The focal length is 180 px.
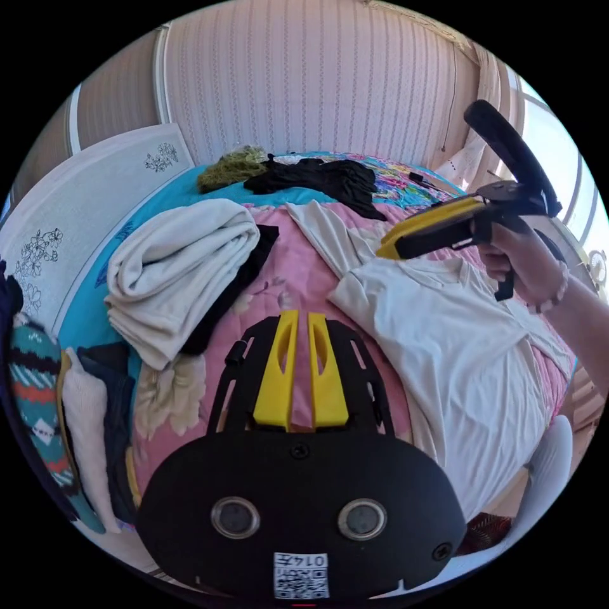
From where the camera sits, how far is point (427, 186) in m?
0.822

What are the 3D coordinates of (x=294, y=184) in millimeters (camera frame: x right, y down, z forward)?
(-56, -516, 633)

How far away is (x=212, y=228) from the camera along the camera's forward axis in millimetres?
261

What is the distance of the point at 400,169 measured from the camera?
3.345 ft

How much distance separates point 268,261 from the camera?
14.56 inches

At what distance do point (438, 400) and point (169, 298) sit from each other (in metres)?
0.431

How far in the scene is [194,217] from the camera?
22.8 cm

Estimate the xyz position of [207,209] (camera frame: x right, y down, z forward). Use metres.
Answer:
(-0.169, -0.167, 0.243)

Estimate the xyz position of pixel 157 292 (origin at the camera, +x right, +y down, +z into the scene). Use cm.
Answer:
(-22.7, -2.6, 21.2)

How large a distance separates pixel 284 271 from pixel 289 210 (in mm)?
254

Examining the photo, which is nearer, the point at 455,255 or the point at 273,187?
the point at 455,255

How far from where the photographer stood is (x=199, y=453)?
1.60 inches

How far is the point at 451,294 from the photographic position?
34.6cm

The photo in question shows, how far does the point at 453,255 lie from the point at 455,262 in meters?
0.036

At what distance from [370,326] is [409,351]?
0.238 feet

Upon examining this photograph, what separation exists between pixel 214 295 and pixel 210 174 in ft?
2.823

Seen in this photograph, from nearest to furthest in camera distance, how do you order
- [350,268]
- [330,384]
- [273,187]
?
[330,384]
[350,268]
[273,187]

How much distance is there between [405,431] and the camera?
0.632ft

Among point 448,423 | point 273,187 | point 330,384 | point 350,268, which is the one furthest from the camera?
point 273,187

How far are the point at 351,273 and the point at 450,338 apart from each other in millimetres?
238

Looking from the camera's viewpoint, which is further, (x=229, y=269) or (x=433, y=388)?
(x=229, y=269)

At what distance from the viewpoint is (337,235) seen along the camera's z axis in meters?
0.431

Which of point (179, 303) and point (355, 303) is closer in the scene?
point (179, 303)
